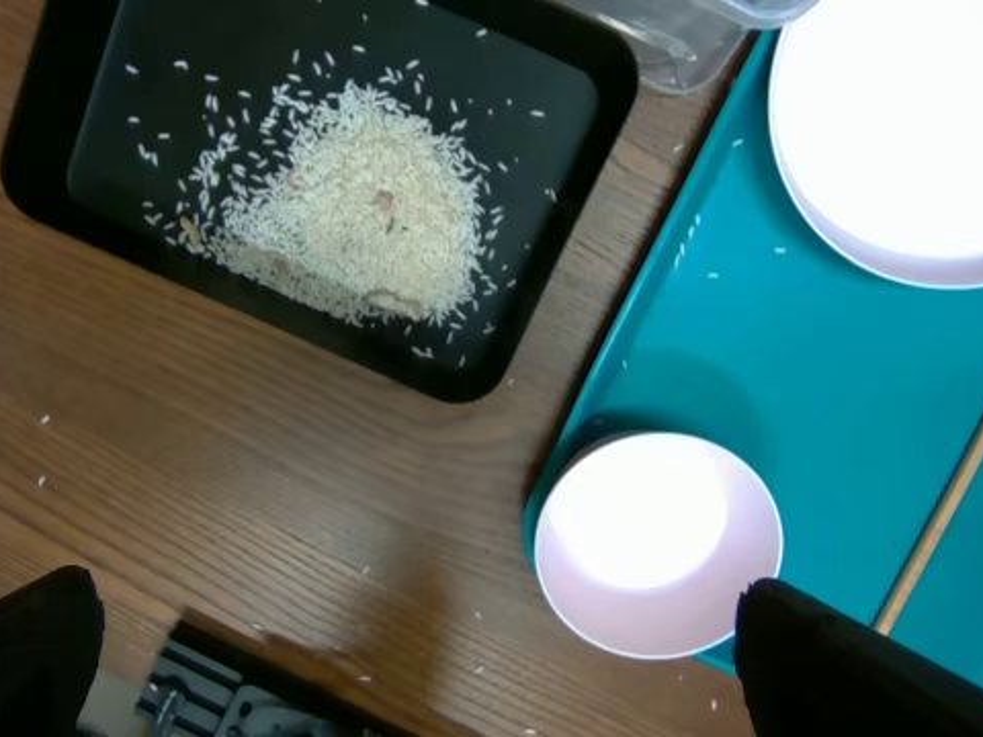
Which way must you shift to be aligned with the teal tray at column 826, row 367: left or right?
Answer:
Right.
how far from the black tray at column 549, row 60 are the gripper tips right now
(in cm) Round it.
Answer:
31cm.
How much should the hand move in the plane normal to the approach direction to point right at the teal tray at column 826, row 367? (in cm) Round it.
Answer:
21cm right; 8cm down.
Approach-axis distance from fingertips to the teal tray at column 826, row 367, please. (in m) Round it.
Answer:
0.24m.
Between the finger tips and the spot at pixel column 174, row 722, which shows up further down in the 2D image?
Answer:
The spot at pixel column 174, row 722.
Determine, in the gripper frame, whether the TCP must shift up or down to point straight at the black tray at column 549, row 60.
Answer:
Up.
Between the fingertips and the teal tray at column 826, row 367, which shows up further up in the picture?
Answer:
The teal tray at column 826, row 367.
